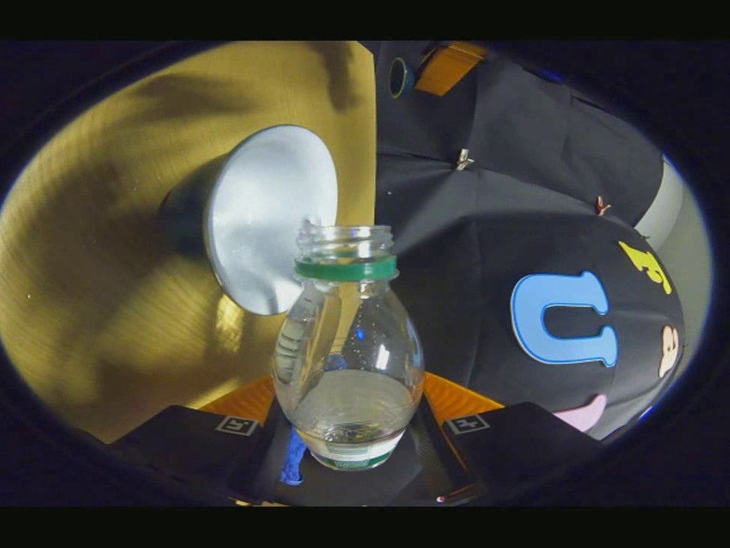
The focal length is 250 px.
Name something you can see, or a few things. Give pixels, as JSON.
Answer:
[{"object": "tilted water bottle", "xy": [347, 358]}]

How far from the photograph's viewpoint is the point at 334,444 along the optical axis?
0.081m

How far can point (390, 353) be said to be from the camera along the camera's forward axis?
8.2 centimetres

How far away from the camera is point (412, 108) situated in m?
0.600

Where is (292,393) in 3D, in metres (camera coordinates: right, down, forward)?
(-0.028, 0.054, 0.082)

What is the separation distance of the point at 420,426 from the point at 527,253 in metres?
0.745

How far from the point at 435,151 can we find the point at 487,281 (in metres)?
0.425

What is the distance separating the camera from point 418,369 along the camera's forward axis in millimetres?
90

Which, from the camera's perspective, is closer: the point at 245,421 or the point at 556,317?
the point at 245,421

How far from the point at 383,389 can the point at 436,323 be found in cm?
51.3

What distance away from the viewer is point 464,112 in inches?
21.13

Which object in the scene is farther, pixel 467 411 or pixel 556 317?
pixel 556 317

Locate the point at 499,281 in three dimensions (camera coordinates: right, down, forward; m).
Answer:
(0.369, 0.022, 0.589)

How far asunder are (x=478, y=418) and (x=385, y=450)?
0.186ft

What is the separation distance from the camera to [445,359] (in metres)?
0.479

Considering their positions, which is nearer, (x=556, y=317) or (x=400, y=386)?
(x=400, y=386)

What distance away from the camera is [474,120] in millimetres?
523

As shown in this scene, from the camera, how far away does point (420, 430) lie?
0.079 metres
